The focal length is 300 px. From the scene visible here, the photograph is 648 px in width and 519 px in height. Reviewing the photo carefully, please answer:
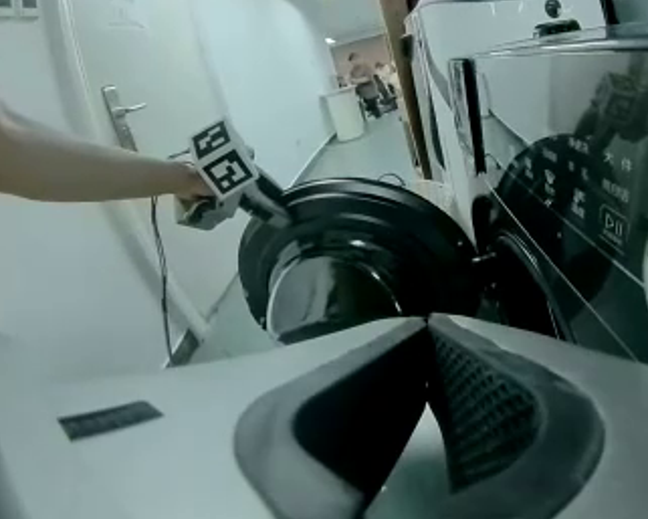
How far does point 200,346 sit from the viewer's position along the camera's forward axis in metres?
1.553

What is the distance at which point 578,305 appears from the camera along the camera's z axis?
0.145 m

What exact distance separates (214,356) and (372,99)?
357.9 cm

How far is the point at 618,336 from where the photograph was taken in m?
0.106

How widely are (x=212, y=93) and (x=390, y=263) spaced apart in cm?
197.6

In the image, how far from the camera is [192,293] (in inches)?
63.57

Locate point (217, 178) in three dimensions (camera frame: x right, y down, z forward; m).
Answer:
(-0.145, -0.100, 0.412)

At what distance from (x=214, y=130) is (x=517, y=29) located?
68.0cm

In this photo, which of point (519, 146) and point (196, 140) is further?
point (196, 140)

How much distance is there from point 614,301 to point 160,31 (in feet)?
6.989

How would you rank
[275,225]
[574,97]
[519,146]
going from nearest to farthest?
1. [574,97]
2. [519,146]
3. [275,225]

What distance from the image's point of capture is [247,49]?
7.729 ft

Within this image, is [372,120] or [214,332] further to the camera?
[372,120]

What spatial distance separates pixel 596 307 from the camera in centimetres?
12.3

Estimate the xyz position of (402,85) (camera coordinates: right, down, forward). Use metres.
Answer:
(0.403, -0.972, 1.502)

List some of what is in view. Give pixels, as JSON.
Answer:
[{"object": "door", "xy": [344, 251]}]

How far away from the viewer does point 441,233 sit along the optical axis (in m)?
0.491

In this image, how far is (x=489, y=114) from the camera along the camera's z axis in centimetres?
21.8
